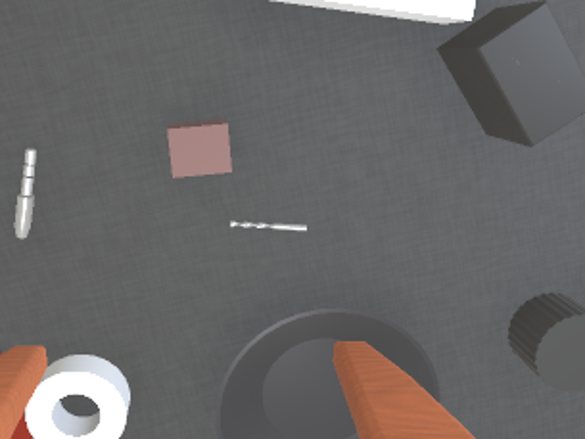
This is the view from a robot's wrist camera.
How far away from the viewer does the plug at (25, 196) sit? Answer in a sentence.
In this image, the depth of the plug at (25, 196) is roughly 0.318 m.
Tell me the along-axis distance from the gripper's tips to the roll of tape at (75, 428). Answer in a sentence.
The approach-axis offset between the TCP and the roll of tape is 0.198 m.
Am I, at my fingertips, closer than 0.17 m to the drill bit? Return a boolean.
false
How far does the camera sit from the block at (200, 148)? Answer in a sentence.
The depth of the block at (200, 148) is 0.300 m.
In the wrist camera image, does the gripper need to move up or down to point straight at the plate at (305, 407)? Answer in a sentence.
Pointing the TCP at the plate means moving it in the image down.
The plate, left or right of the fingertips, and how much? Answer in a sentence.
The side-to-side move that centers the gripper on the plate is 0.067 m to the right.
